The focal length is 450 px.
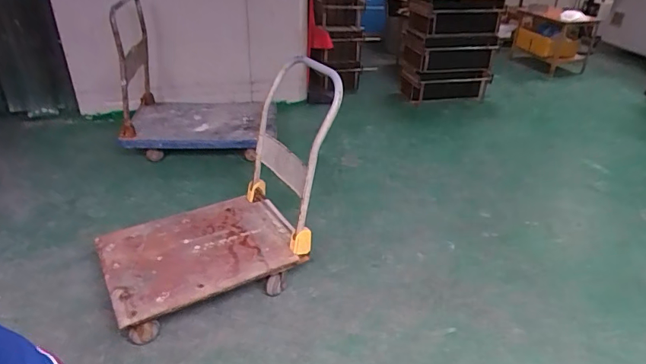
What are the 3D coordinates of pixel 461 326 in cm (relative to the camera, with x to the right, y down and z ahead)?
(49.7, 51.7, 161.0)

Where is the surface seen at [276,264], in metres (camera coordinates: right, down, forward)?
(-0.164, 0.293, 1.613)

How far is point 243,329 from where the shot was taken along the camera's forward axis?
1588 millimetres

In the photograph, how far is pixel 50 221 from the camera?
204.0cm

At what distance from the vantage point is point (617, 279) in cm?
179.7

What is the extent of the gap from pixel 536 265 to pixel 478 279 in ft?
0.873

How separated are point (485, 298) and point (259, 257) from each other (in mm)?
872

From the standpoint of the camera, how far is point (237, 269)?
1.579 metres

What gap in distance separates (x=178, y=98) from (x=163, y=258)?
1444mm

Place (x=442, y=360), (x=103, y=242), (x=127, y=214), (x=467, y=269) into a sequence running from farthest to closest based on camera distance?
(x=127, y=214) > (x=467, y=269) > (x=103, y=242) > (x=442, y=360)

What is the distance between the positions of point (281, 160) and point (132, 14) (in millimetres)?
1386

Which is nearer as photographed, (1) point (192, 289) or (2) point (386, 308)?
(1) point (192, 289)

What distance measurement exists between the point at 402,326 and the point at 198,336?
71.9cm

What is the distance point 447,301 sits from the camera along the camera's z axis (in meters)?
1.728

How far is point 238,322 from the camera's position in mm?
1605

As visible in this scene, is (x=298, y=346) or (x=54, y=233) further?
(x=54, y=233)

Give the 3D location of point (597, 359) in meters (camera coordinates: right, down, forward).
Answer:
(0.916, 0.590, 1.485)

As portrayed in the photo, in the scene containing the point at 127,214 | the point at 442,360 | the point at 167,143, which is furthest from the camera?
the point at 167,143

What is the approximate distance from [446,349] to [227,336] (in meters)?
0.747

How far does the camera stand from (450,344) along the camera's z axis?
153.8cm

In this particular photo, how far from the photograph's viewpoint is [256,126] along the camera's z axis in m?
2.553

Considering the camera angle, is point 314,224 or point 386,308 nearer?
point 386,308

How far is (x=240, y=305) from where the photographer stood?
1673 millimetres
